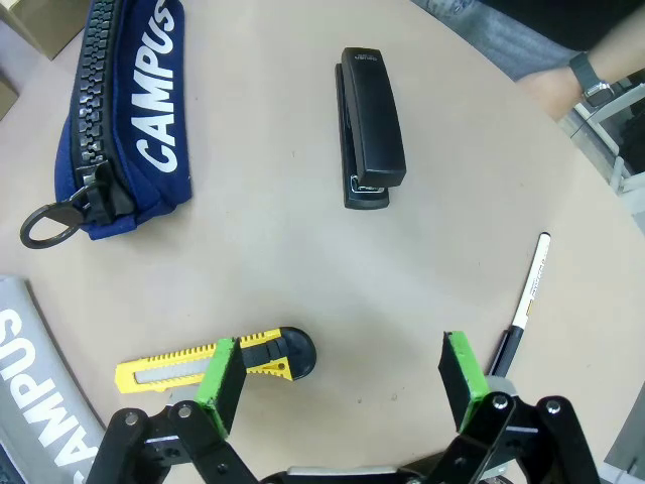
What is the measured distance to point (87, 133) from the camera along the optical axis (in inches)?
6.44

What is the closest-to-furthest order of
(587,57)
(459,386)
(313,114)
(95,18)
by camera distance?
(459,386)
(95,18)
(313,114)
(587,57)

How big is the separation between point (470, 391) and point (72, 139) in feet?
0.73

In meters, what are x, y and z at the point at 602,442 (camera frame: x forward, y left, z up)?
(0.274, -0.311, -0.214)

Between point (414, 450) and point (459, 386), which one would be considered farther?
point (414, 450)

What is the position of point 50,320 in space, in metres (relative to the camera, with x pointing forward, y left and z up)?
(0.224, 0.212, -0.055)

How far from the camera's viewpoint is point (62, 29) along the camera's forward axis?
0.23 m

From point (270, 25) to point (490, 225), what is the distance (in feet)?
0.83

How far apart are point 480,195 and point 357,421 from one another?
204 mm

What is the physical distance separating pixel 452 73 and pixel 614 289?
276mm

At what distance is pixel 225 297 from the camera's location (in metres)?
0.24

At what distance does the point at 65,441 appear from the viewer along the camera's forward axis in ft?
0.70

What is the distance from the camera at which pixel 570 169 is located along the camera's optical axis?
0.30 meters

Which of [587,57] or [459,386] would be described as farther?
[587,57]

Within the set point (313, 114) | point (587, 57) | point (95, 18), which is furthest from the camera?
point (587, 57)

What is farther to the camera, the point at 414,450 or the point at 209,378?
the point at 414,450

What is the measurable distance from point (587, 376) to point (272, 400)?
30.0cm

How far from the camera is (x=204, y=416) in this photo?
0.09 meters

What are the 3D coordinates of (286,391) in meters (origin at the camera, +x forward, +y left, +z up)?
(0.243, 0.025, -0.101)

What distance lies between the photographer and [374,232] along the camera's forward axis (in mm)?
263

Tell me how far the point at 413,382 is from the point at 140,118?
0.876ft

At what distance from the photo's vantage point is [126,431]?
8.3 centimetres

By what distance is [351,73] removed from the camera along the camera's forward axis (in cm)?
23.4
